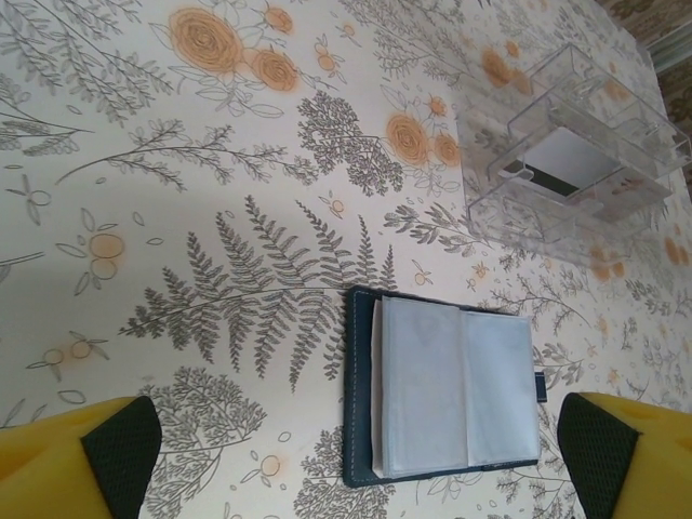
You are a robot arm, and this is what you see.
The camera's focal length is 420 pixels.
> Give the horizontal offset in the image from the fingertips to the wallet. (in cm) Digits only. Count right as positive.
+6.1
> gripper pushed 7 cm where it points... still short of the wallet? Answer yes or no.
Yes.
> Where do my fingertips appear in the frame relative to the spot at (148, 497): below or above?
Above.
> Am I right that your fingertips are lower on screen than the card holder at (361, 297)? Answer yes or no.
Yes.
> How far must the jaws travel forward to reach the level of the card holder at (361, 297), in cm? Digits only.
13.8
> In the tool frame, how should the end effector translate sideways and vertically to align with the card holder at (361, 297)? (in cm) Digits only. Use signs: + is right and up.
[+0.5, -5.3]
